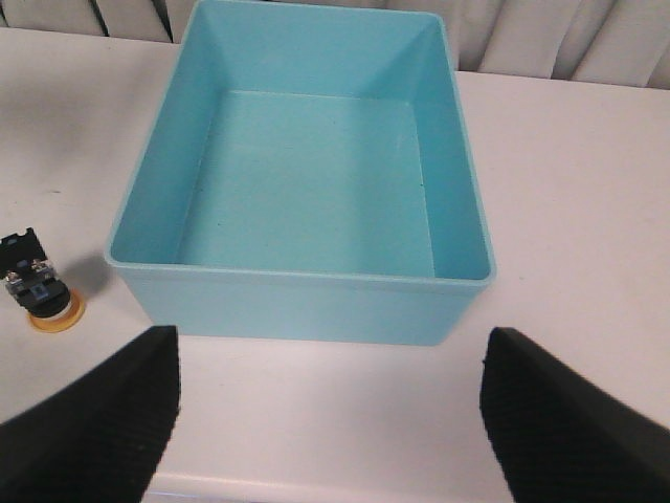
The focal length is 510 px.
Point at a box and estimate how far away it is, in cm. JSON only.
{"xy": [300, 204], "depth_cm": 47.4}
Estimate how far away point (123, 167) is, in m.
0.489
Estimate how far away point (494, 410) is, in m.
0.110
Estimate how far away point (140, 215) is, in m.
0.353
